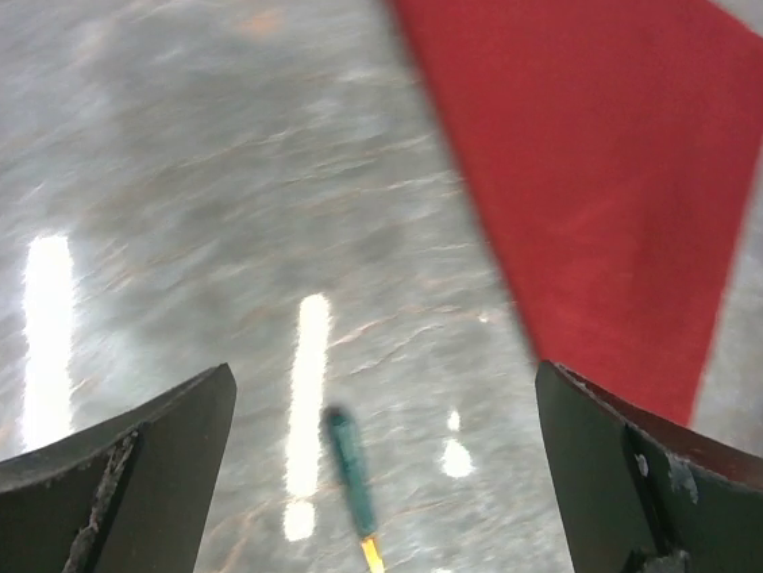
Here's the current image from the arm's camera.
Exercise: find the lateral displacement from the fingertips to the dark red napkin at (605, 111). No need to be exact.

That's 15 cm right.

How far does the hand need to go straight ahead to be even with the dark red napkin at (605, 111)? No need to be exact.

Still 26 cm.

